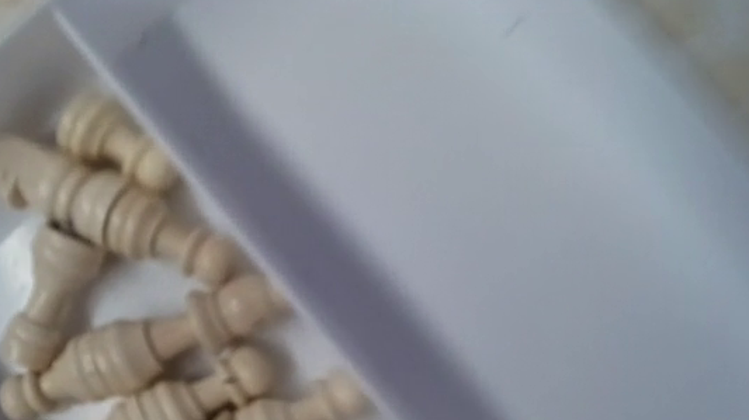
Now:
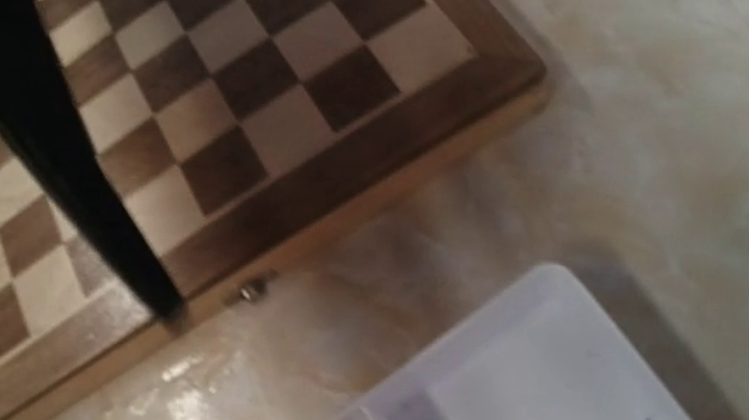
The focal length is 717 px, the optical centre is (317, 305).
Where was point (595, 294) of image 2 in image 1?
out of view
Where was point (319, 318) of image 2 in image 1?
out of view
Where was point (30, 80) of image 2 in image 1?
moved
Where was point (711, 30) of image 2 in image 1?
out of view
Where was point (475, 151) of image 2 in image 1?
out of view
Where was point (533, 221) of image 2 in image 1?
out of view
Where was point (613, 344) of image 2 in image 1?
out of view
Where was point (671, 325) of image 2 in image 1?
out of view
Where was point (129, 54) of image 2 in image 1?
out of view
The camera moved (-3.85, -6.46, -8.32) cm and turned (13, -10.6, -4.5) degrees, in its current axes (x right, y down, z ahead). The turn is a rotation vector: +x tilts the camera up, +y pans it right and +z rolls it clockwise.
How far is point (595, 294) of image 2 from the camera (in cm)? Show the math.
Match in image 1: out of view, so can't triangulate
Estimated depth ≈ 25.5 cm
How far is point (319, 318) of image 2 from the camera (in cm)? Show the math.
Match in image 1: out of view, so can't triangulate
Estimated depth ≈ 28.5 cm
